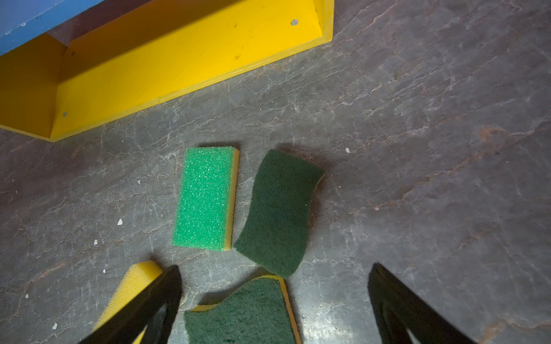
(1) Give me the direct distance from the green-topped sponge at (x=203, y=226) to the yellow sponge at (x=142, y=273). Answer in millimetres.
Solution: roughly 90 millimetres
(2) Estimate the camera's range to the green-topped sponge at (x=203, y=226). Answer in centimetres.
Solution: roughly 22.3 centimetres
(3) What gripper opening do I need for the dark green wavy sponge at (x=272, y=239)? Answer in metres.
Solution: roughly 0.062 metres
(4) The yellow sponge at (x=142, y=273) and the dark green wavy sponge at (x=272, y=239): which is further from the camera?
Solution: the yellow sponge
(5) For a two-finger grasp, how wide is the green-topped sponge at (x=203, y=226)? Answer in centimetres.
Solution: roughly 6.9 centimetres
